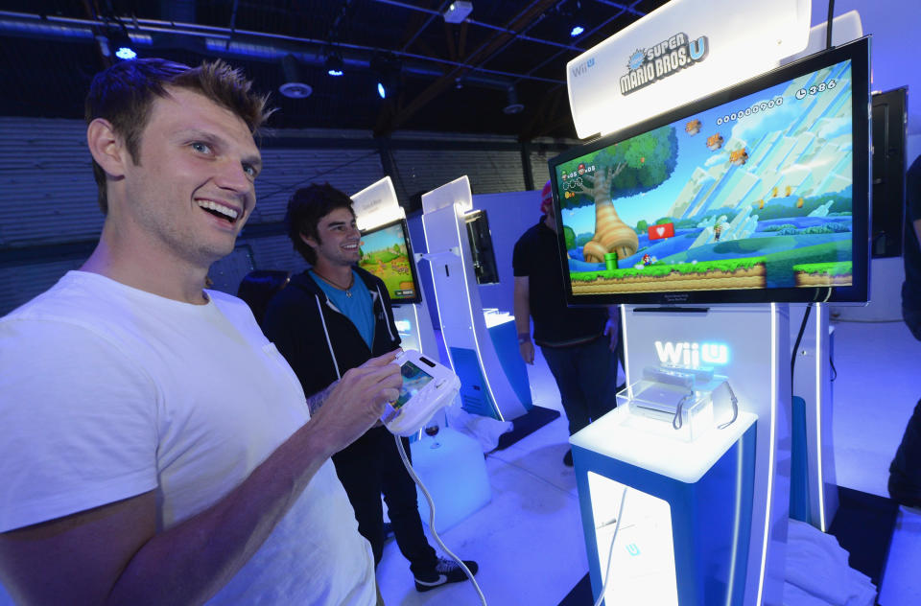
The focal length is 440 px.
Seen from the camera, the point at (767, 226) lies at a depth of 104 centimeters.
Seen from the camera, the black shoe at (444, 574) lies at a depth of 179 centimeters.
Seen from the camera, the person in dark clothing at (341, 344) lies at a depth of 156 centimeters.
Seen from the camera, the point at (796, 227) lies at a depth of 100 centimeters.
